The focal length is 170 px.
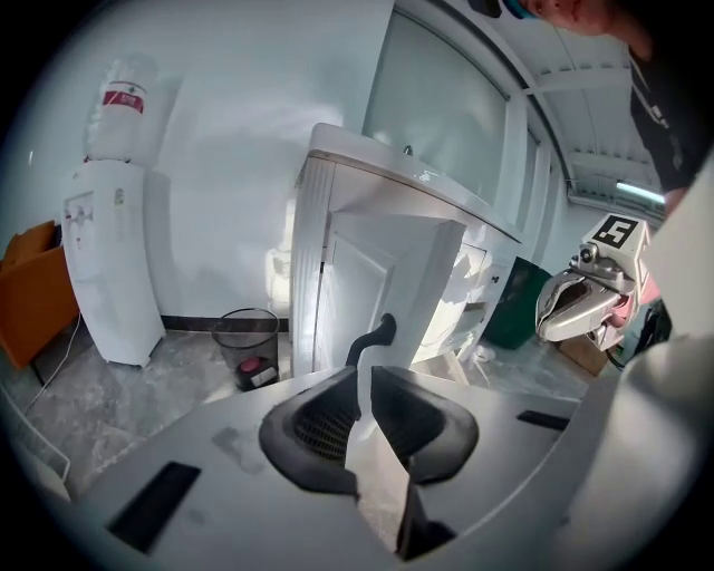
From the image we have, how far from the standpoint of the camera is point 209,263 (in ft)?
2.01

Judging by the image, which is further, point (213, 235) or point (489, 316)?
point (489, 316)

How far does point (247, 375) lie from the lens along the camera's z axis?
517mm

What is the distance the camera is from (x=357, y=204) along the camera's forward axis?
0.31 m

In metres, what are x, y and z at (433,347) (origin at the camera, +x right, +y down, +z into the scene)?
(0.321, 0.272, 0.674)

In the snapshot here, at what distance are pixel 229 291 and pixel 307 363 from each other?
22.69 inches

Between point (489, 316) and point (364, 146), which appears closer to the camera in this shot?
point (364, 146)

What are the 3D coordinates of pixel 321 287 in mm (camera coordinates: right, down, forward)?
(-80, 5, 354)

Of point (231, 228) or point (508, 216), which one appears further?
point (508, 216)

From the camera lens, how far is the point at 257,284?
0.73 metres

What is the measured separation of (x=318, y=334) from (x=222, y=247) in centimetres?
61.3

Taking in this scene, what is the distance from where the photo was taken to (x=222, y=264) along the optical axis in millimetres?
638

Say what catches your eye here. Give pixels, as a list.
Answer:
- cabinet door (415, 280)

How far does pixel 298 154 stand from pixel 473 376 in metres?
1.53

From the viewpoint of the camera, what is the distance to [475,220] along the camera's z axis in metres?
0.45

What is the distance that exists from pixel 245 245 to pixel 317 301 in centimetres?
53.9

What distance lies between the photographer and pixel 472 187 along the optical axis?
1.13m

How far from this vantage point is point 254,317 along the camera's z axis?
2.569 feet
